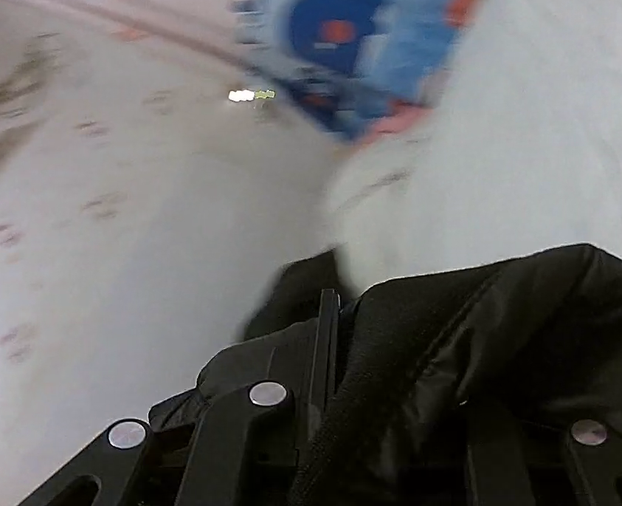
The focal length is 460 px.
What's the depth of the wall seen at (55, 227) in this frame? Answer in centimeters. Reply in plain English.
The camera is separated from the wall seen at (55, 227) by 129.2 cm.
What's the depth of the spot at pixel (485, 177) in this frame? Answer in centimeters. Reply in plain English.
The camera is separated from the spot at pixel (485, 177) by 68.0 cm.
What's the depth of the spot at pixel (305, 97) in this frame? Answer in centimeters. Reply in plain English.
The camera is separated from the spot at pixel (305, 97) by 107.1 cm.
